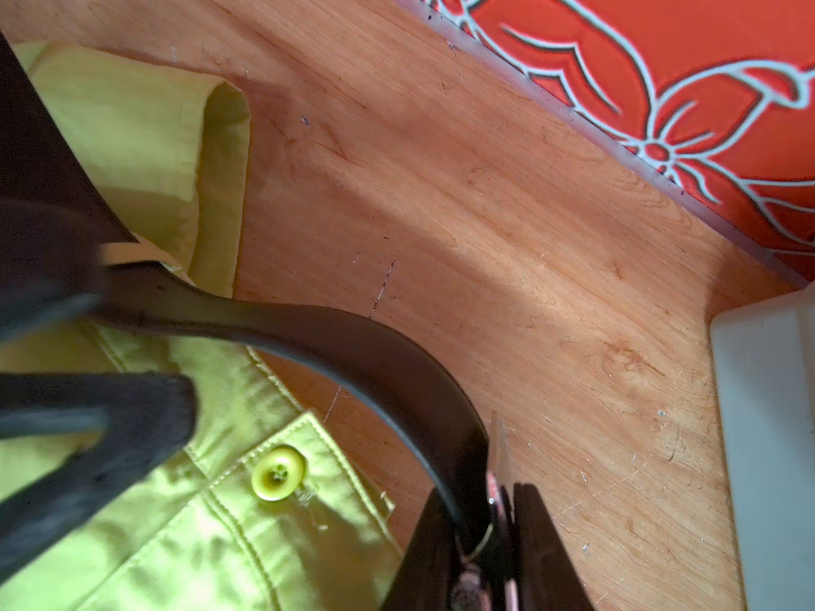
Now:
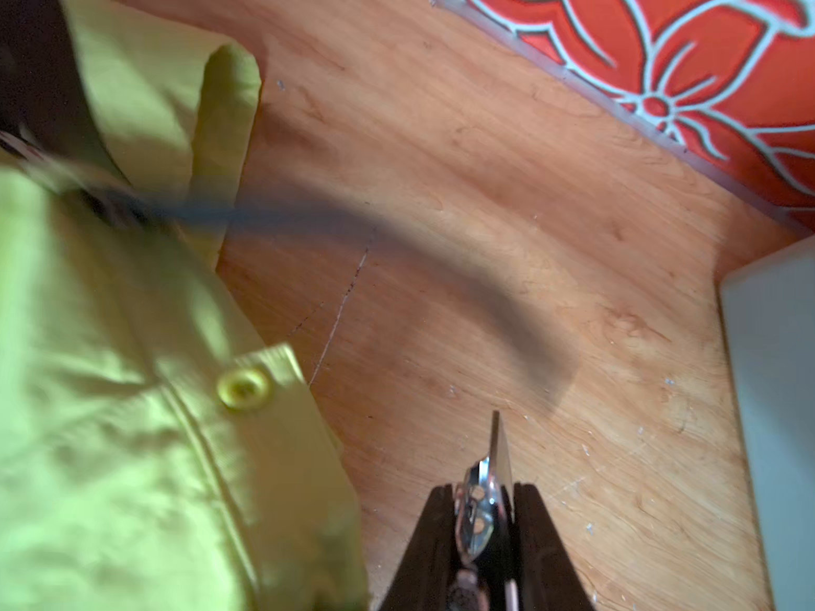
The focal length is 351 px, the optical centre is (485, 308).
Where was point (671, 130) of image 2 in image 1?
[670, 173]
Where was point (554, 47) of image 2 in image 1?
[564, 91]
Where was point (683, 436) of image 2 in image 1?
[672, 464]
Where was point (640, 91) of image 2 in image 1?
[642, 137]
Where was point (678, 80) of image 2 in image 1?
[679, 131]
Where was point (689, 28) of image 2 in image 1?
[691, 89]
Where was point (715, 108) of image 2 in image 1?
[711, 159]
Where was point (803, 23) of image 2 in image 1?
[794, 97]
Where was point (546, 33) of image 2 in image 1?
[557, 78]
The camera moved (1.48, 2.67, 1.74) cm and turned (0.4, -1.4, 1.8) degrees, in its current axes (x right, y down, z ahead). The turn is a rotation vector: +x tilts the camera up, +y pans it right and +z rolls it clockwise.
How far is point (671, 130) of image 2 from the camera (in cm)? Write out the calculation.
Match in image 1: (670, 173)
Lens distortion: small, but non-square pixels can throw off triangulation
Depth by eye ≈ 32.0 cm
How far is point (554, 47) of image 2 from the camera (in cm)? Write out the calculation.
Match in image 1: (564, 91)
Lens distortion: small, but non-square pixels can throw off triangulation
Depth by eye ≈ 31.1 cm
